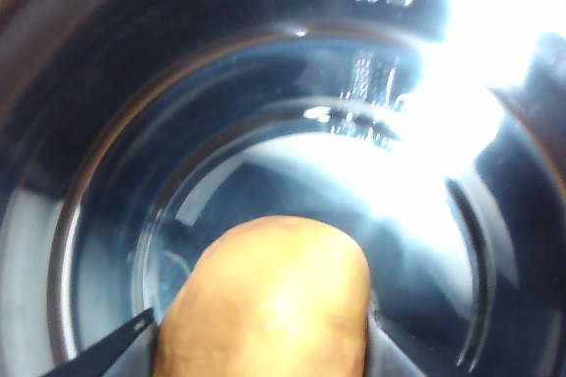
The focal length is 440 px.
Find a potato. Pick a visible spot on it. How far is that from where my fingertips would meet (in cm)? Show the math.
Where the fingertips would meet: pixel (258, 320), depth: about 13.4 cm
Potato: pixel (261, 353), depth: about 10.4 cm
Ahead = object depth - fingertip depth = 10.4 - 13.4 = -3.0 cm
Right of the fingertips: about 0.1 cm
Down from the fingertips: about 0.2 cm
Straight-line distance = sqrt(ahead^2 + right^2 + down^2) = sqrt((-3.0)^2 + 0.1^2 + 0.2^2) = 3.0 cm
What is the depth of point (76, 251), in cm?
16.3
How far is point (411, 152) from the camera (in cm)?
16.4
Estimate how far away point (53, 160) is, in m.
0.150
